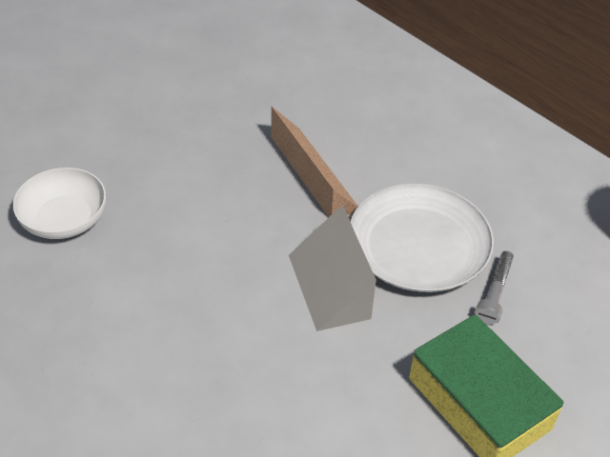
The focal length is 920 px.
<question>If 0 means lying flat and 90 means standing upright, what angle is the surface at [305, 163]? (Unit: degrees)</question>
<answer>89 degrees</answer>
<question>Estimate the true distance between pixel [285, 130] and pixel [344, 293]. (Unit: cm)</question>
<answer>21 centimetres</answer>
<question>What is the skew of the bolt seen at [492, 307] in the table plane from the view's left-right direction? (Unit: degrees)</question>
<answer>68 degrees</answer>
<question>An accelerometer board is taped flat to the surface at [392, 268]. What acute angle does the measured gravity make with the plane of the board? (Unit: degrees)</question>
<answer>89 degrees</answer>
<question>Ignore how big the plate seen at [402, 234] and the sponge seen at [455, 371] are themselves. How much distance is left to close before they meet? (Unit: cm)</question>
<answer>5 centimetres</answer>
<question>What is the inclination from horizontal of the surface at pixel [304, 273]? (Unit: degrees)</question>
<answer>47 degrees</answer>
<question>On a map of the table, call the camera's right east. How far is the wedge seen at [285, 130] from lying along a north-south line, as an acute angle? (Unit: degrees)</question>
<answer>28 degrees</answer>
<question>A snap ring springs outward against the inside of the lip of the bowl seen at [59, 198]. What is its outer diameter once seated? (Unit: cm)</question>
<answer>8 centimetres</answer>
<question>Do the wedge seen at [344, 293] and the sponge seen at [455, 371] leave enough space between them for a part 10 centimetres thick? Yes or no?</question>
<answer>No</answer>
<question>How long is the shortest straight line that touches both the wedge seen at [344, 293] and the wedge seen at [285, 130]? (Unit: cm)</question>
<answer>3 centimetres</answer>
